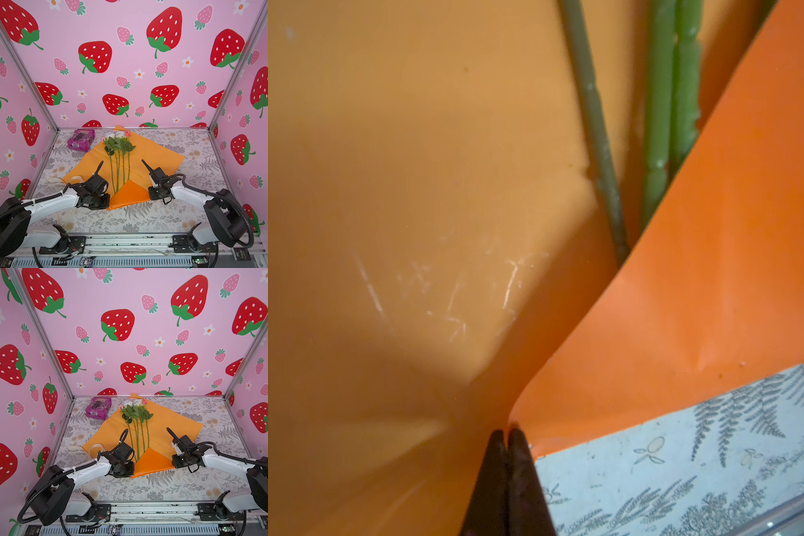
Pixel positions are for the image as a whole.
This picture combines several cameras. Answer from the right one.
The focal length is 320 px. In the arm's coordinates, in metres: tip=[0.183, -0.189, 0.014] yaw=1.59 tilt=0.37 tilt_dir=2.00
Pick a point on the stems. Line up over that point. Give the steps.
Stems: at (664, 111)
Spot straight below the gripper: (498, 426)
Offset right in the image ≈ 0.040 m
Offset up in the image ≈ 0.086 m
Image right, in the arm's axes = (cos(yaw), sin(yaw)) = (cos(1.59), sin(1.59)) = (-0.019, 1.000)
Image up, in the arm's axes = (-sin(yaw), cos(yaw)) = (-1.000, -0.019)
Move = offset right × image right + offset up × image up = 0.040 × (-0.019, 1.000) + 0.086 × (-1.000, -0.019) = (-0.087, 0.038) m
Target = tip + move = (0.183, -0.189) + (-0.087, 0.038) = (0.096, -0.151) m
Distance to move = √((-0.087)² + 0.038²) = 0.095 m
Lined up to begin with (within 0.02 m)? 0.095 ≥ 0.02, so no
